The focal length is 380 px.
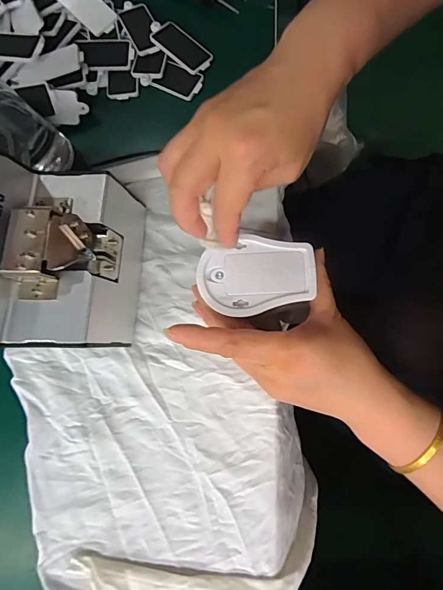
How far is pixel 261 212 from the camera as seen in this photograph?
345mm

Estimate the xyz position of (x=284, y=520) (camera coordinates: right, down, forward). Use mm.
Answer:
(53, 170, 324)

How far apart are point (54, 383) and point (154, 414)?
8.9 centimetres

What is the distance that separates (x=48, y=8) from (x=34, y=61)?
7.4 cm

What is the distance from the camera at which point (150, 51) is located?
0.373 meters

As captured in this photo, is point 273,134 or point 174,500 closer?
point 273,134

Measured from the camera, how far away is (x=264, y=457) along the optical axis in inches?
12.64

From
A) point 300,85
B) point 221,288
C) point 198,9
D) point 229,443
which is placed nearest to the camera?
point 300,85

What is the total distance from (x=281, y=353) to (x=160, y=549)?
0.182 metres

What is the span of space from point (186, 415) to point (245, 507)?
8.1 centimetres

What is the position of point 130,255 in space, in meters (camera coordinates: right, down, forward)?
(-0.078, -0.039, 0.358)

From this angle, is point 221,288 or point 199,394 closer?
point 221,288

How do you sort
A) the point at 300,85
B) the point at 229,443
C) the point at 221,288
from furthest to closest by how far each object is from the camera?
the point at 229,443 → the point at 221,288 → the point at 300,85

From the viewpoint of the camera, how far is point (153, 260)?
359 mm

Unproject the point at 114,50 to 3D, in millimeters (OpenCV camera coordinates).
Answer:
(-106, -249, 375)

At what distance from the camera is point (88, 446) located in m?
0.349

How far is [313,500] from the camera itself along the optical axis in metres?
0.403

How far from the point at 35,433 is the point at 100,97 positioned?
31.4cm

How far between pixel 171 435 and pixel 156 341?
7.5cm

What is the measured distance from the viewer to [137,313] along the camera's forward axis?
0.358 meters

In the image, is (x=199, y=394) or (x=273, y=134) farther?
(x=199, y=394)

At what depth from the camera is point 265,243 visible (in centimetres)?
29.3

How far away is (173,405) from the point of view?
0.342 m
